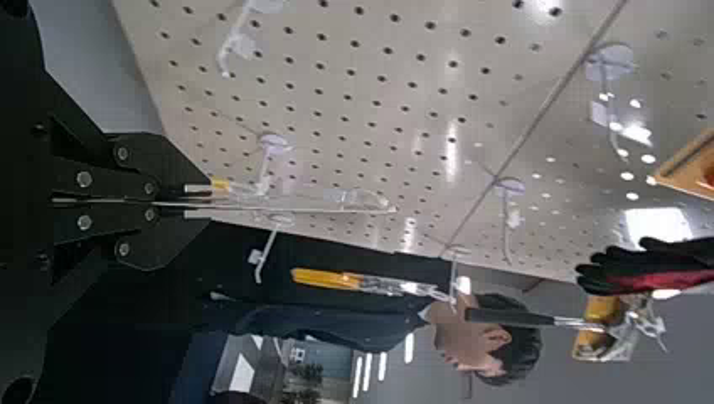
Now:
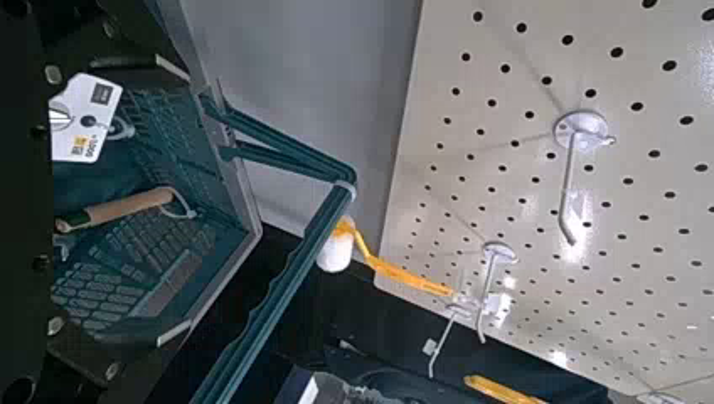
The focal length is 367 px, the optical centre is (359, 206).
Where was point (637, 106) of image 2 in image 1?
out of view
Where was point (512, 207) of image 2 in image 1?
[257, 90]
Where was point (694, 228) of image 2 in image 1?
[386, 73]
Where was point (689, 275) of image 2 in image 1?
[407, 122]
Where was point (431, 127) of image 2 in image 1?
[145, 14]
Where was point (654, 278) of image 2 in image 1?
[389, 133]
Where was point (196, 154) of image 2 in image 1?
out of view
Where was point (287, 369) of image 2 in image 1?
[184, 345]
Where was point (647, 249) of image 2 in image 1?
[370, 105]
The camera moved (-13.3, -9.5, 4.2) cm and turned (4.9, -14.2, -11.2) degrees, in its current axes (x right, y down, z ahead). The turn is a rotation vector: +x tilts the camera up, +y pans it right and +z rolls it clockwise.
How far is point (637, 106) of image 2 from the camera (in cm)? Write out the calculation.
Same point in image 1: out of view, so can't triangulate
Estimated depth ≈ 23.7 cm
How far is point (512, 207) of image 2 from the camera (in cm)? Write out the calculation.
Same point in image 1: (257, 90)
Lens distortion: small
Without the rotation = (257, 90) rotated by (-4.9, 14.2, 11.2) degrees = (371, 119)
Shift in x = 371 − 512 = -141 px
Pixels from centre = 371 − 359 = 12 px
Depth = (focal length × move right − pixels from centre × move ahead) ÷ shift = (367 × (-13.3) − 12 × 4.2) ÷ (-141) = (-4881.1 − 50.4) ÷ (-141) = -4931.5 ÷ (-141) = 35.0 cm
